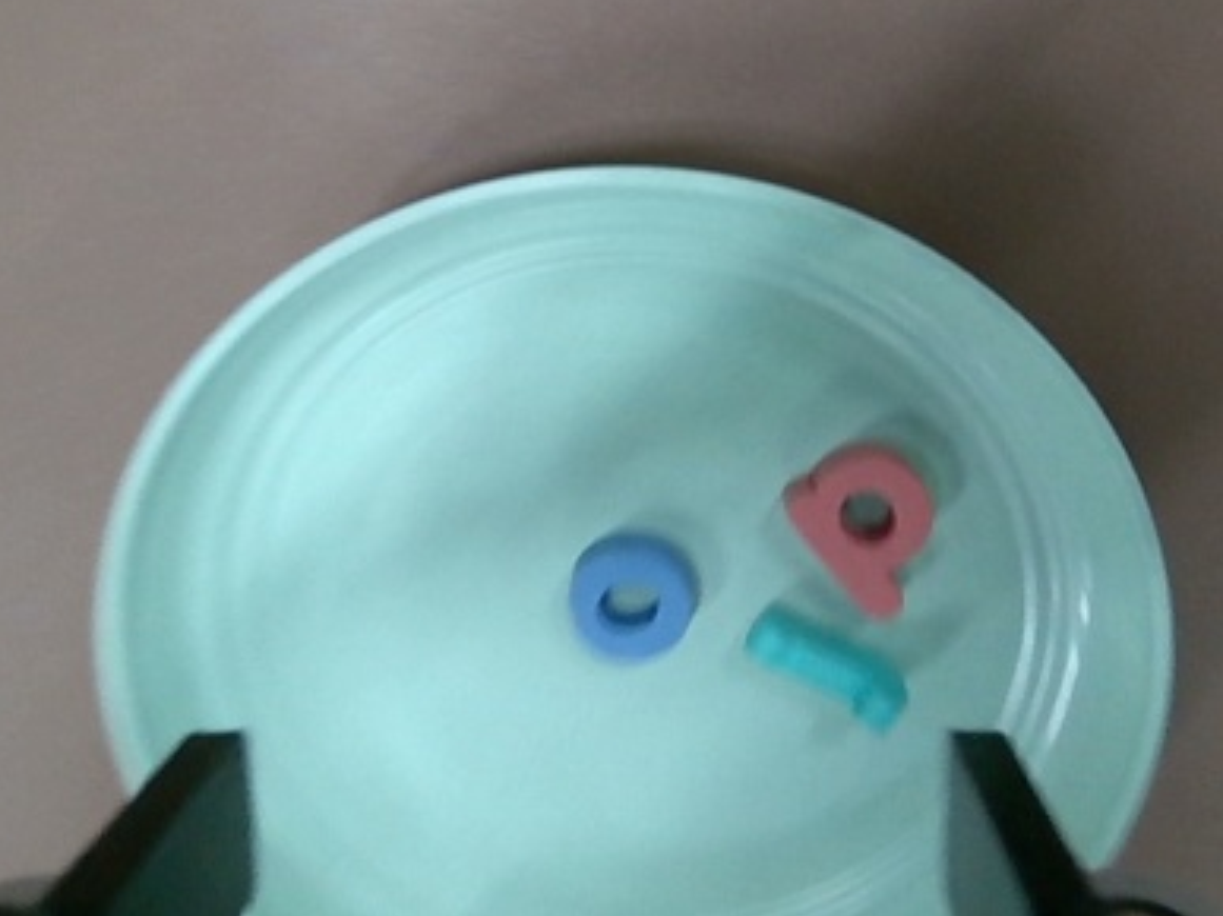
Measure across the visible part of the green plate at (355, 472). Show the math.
True span: about 19.5 cm
Edges: (93, 604), (1167, 604)
Span in pixels = 1167 - 93 = 1074 px
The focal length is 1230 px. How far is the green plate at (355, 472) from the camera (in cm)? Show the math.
Depth = focal length * true span / span in pixels = 1230 * 19.5 / 1074 = 22.3 cm
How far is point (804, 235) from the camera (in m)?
0.209
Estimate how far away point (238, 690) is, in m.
0.243
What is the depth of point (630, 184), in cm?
20.1
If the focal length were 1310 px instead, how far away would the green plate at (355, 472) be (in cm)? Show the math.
Depth = focal length * true span / span in pixels = 1310 * 19.5 / 1074 = 23.8 cm
